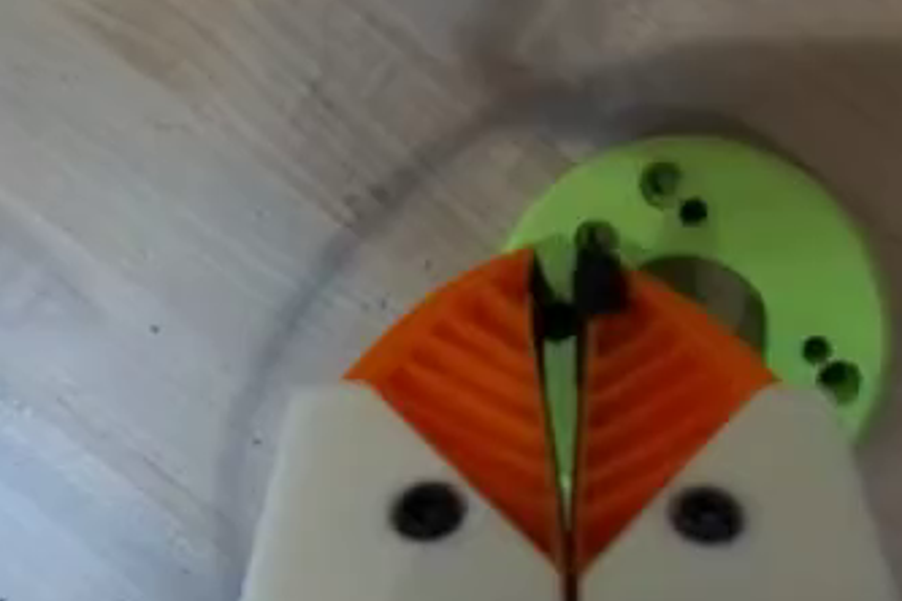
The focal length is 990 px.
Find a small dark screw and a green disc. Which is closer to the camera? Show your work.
Small dark screw: at (429, 513), depth ≈ 13.9 cm
Green disc: at (711, 209), depth ≈ 21.4 cm
Comparison: 13.9 < 21.4
Answer: small dark screw
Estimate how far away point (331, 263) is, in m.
0.254
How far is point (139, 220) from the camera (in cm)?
25.8
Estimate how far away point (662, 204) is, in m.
0.215
